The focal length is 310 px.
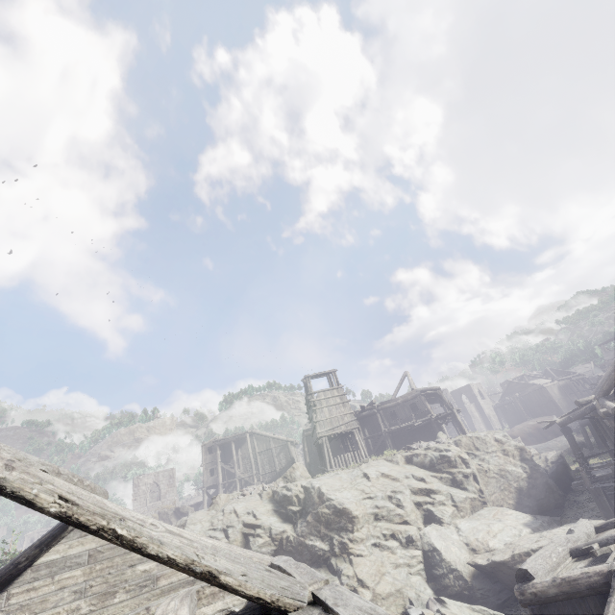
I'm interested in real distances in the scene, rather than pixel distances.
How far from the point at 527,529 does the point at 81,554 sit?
17.5 m

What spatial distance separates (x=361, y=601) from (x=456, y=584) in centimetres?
1329

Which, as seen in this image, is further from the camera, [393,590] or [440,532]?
[440,532]

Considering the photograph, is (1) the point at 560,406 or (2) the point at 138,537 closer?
(2) the point at 138,537

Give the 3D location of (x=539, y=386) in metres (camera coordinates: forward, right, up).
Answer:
(54.44, 41.08, -14.03)

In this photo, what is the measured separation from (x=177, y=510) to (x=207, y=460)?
22.8 feet

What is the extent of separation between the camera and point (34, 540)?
5775cm

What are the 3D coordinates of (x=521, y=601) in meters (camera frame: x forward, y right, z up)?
(7.64, 5.31, -7.29)

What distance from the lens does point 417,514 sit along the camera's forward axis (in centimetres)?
1652

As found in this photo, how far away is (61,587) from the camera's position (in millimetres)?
7059

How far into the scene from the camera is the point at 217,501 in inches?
725

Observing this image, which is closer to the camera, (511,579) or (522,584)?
(522,584)

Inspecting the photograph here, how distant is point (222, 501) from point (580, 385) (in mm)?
69697

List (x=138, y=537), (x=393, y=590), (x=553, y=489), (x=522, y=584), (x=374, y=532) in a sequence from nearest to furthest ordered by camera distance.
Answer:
(x=138, y=537) < (x=522, y=584) < (x=393, y=590) < (x=374, y=532) < (x=553, y=489)

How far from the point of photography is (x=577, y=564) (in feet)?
26.3

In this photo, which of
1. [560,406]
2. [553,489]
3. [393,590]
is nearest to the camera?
[393,590]

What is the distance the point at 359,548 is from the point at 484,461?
11.8 m

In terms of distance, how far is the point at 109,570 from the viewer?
741cm

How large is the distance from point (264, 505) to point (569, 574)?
14453mm

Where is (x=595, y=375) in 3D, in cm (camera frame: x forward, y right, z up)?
(6712, 6282, -1479)

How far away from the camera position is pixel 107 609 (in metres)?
7.01

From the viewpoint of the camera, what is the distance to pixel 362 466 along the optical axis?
19.1m

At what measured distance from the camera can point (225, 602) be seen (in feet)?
24.4
